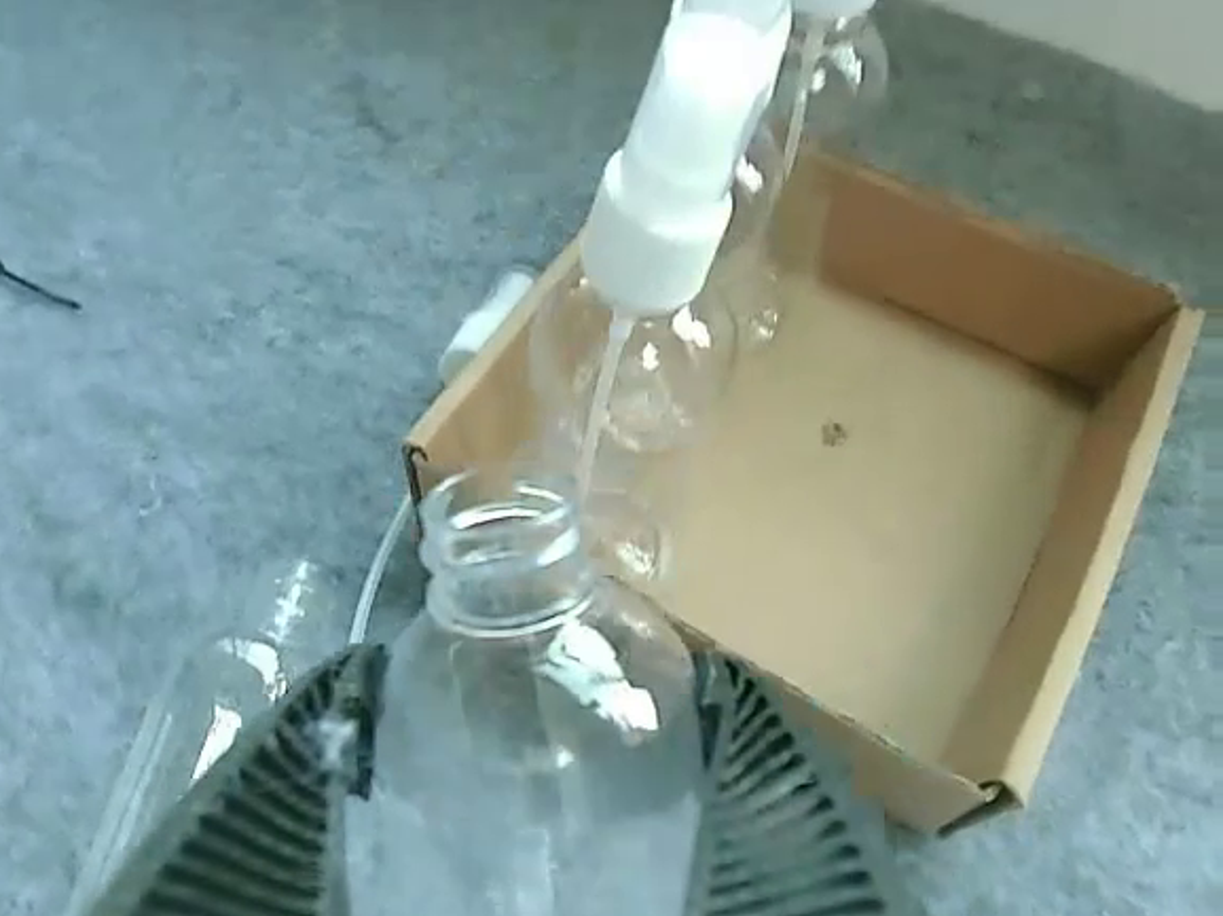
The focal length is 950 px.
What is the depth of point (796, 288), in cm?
30.7
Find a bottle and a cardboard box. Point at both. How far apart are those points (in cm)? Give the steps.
Bottle: pixel (525, 823), depth: about 11.2 cm
Cardboard box: pixel (900, 510), depth: about 26.6 cm
Gap in the image plane: about 10.3 cm
Depth gap = 26.6 - 11.2 = 15.4 cm
Total distance = sqrt(gap in the image plane^2 + depth gap^2) = sqrt(10.3^2 + 15.4^2) = 18.5 cm
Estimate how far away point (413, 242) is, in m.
0.316
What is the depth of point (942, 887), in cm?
21.6
